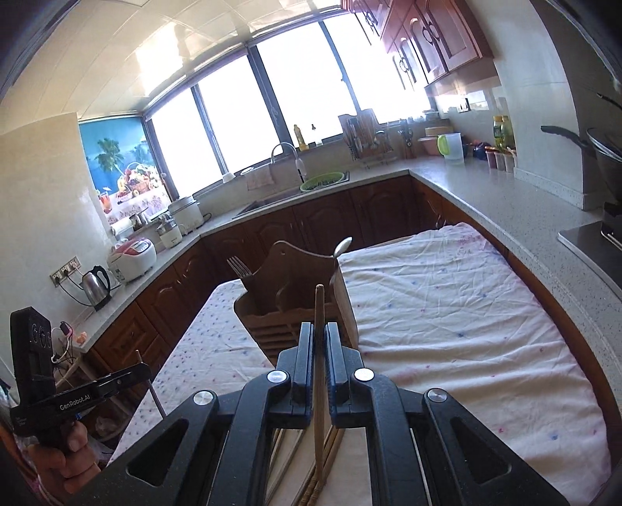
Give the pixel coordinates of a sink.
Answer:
(296,191)

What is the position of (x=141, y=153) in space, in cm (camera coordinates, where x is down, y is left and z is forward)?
(-112.3, 173.2, 170.5)

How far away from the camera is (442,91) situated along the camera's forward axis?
120.3 centimetres

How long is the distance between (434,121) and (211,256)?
1.961m

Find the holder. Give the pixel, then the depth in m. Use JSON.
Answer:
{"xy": [296, 308], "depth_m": 0.317}

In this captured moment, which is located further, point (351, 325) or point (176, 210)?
point (176, 210)

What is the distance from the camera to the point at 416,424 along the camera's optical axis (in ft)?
0.198

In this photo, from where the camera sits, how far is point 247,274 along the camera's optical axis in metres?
0.358

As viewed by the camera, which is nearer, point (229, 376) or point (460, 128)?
point (229, 376)

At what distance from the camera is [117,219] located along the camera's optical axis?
4.676 feet

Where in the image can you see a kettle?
(95, 282)

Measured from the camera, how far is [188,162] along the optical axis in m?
1.992

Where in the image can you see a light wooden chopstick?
(320,308)

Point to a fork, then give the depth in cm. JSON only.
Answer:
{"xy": [239, 269], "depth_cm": 35.4}

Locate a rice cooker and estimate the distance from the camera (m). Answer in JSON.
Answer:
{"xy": [132, 259], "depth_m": 1.049}

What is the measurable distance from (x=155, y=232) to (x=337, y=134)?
1687 millimetres

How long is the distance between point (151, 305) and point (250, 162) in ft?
4.930

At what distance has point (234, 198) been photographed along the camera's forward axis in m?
1.947

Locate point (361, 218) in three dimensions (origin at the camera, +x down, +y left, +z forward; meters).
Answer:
(-0.278, -0.261, 1.346)

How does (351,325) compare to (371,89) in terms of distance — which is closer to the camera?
(351,325)

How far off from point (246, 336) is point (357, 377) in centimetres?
43.6

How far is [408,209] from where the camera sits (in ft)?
4.163

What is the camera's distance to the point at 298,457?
0.725 ft
